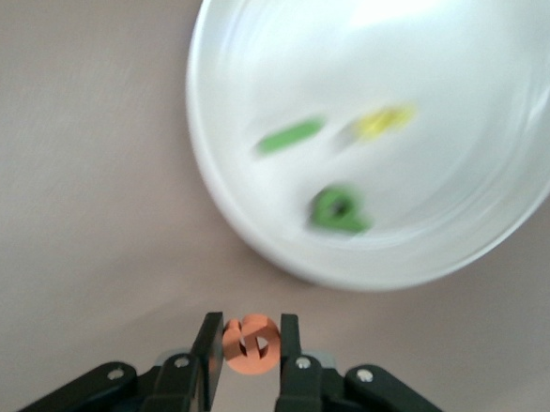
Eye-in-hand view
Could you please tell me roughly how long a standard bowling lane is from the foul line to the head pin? It is about 18.3 metres, or 60 feet, from the foul line to the head pin.
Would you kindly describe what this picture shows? A black gripper holds a small orange piece above a pale surface, near a white dish with two green pieces and a yellow one in it.
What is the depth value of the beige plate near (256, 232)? Estimated at 184 mm.
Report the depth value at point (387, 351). That's 245 mm.
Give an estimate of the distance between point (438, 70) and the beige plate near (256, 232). They're about 128 mm apart.
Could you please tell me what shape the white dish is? The white dish is round.
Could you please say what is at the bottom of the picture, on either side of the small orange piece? Those are the black jaws of a gripper.
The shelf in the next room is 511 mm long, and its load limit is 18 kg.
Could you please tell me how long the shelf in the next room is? The shelf in the next room is 511 mm long.
